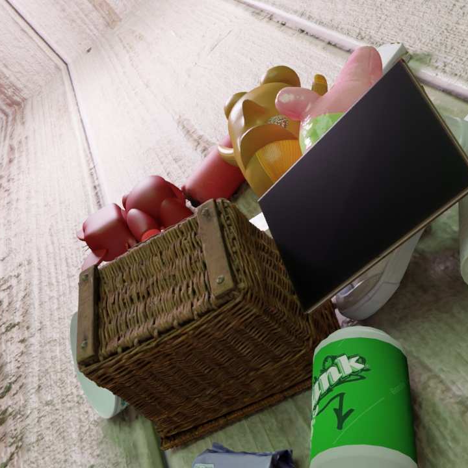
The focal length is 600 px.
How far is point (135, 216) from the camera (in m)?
0.931
